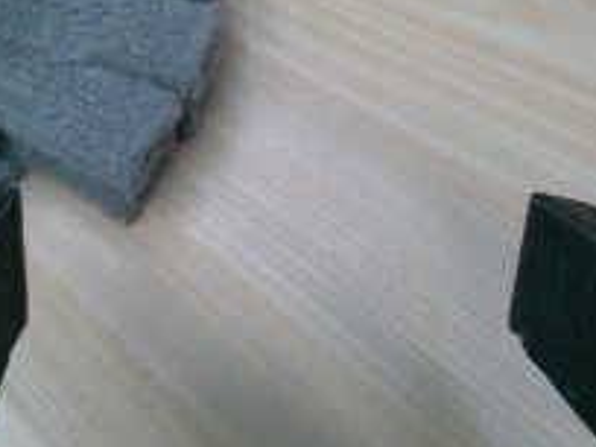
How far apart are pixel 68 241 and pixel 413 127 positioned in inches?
3.45

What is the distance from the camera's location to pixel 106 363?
0.13 meters

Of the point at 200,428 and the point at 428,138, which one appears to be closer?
the point at 200,428

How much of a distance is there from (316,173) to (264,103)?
25 millimetres

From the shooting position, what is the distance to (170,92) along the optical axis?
0.495ft

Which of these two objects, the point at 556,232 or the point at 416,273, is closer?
the point at 556,232

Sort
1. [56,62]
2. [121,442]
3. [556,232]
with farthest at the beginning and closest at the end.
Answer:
[56,62]
[121,442]
[556,232]

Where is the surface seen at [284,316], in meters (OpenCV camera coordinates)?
(-0.003, 0.020, 0.138)

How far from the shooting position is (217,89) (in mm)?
165

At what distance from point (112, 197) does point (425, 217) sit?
0.234 ft

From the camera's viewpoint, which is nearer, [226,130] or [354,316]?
[354,316]

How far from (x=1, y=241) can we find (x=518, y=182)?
115 mm

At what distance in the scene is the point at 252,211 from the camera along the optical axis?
0.490ft

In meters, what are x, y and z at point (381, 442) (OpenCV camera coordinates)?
(0.015, 0.041, 0.128)

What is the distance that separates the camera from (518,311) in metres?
0.10

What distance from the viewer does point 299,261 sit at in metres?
0.14

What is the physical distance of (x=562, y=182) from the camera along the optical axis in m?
0.15

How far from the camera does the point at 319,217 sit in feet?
0.49

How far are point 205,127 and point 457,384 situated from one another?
0.270 feet

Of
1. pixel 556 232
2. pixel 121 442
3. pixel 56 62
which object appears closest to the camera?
pixel 556 232

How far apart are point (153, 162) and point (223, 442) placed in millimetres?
65

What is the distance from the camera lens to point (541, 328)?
0.326 feet

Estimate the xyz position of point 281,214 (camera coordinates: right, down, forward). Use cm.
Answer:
(-0.4, -0.2, 14.9)
